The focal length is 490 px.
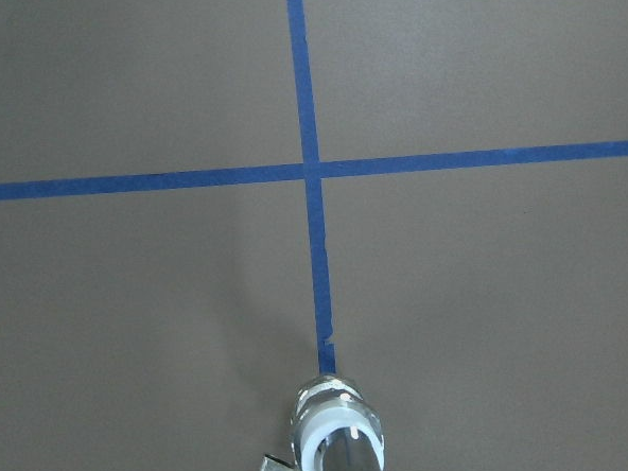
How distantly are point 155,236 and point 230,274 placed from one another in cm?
5.0

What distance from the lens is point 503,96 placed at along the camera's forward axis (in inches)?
12.24

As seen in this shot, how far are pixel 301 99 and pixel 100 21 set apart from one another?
0.133m

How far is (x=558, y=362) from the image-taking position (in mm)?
298

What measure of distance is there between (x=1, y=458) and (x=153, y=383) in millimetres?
94

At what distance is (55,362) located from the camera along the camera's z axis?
0.924 ft

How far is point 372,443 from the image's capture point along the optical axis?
0.190 m

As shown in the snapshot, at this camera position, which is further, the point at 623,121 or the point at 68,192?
the point at 623,121

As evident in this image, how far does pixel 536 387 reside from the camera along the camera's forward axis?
0.970 ft

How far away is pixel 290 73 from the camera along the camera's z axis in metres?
0.304

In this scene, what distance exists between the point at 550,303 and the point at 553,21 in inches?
7.15

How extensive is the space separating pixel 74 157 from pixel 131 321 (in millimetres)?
104

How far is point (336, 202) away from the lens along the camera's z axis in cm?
29.9

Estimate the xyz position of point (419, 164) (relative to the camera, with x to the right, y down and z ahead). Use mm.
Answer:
(65, -44, 304)

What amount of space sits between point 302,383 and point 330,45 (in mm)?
208

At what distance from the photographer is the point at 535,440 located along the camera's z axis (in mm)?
293

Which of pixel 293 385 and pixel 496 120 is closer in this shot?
pixel 293 385

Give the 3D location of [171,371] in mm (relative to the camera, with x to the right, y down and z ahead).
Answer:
(-83, 80, 285)

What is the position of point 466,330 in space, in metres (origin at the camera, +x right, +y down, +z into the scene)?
(0.092, 0.058, 0.296)

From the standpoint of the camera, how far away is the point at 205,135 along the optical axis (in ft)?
0.978
